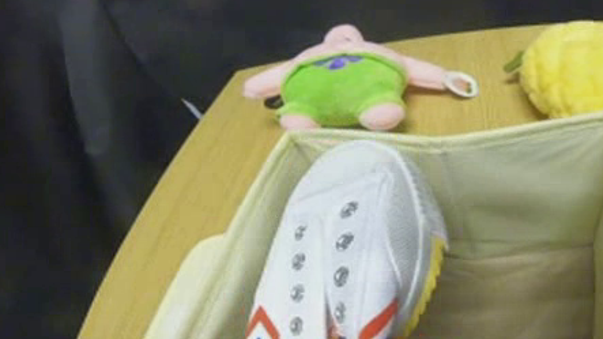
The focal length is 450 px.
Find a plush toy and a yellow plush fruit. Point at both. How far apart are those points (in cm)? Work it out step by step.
Plush toy: pixel (345, 79), depth ≈ 43.4 cm
Yellow plush fruit: pixel (599, 66), depth ≈ 31.9 cm
Offset in the image plane ≈ 21.3 cm
Depth offset = 43.4 - 31.9 = 11.5 cm
Distance = √(offset in the image plane² + depth offset²) = √(21.3² + 11.5²) = 24.2 cm
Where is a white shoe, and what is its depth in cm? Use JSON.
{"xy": [357, 252], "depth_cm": 14.8}
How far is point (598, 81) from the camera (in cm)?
31.8
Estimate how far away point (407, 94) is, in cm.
52.1
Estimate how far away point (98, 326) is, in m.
0.370
